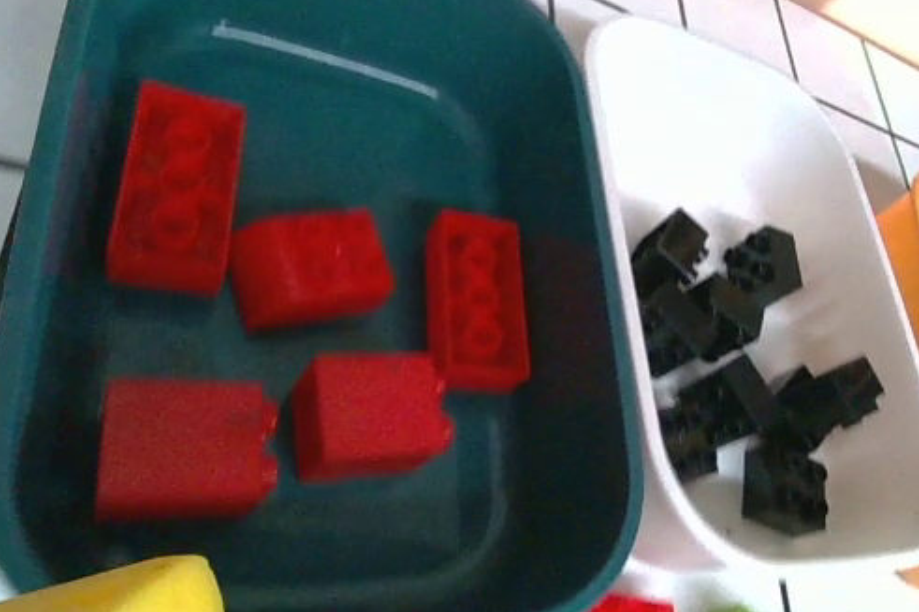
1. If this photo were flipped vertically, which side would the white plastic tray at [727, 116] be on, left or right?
right
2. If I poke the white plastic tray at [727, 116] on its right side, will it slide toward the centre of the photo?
yes
